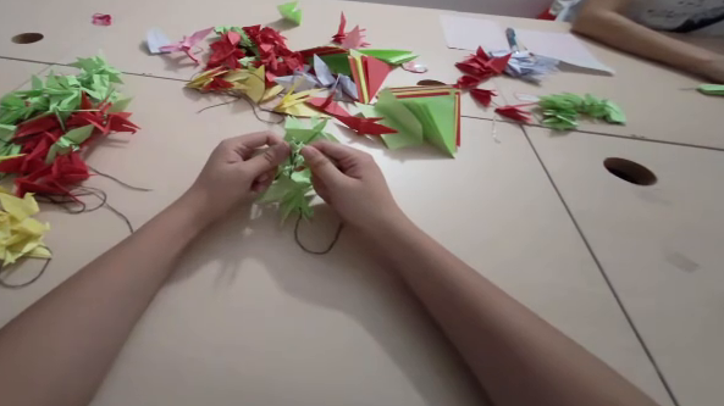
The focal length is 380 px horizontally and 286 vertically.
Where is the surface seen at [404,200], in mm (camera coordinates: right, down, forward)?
(43, -6, 463)

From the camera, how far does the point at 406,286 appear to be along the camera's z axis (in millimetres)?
387

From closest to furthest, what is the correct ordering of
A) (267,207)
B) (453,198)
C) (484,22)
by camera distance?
(267,207) < (453,198) < (484,22)

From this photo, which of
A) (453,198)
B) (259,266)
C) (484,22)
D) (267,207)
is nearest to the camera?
(259,266)

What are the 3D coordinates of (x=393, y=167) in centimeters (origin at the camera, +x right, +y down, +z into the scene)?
(3.6, -5.7, 49.7)

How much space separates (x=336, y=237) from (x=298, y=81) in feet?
0.942

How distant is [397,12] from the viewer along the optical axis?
85.0cm

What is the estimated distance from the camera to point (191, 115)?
47.1 cm

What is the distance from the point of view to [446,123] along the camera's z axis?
51.5cm

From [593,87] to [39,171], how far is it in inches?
33.94

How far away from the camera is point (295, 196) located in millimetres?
390

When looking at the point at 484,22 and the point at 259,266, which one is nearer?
the point at 259,266

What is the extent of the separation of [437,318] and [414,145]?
0.267 metres

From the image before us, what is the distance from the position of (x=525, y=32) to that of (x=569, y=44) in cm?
9.0

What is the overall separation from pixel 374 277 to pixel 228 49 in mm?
457

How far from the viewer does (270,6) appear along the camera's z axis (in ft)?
2.299

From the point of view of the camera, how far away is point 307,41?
2.318ft

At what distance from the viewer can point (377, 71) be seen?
62.5 cm

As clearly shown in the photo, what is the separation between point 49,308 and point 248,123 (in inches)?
13.05

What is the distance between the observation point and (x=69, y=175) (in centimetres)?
34.4

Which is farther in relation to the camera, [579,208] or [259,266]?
[579,208]

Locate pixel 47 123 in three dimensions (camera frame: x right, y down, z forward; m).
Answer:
(-0.357, -0.105, 0.360)
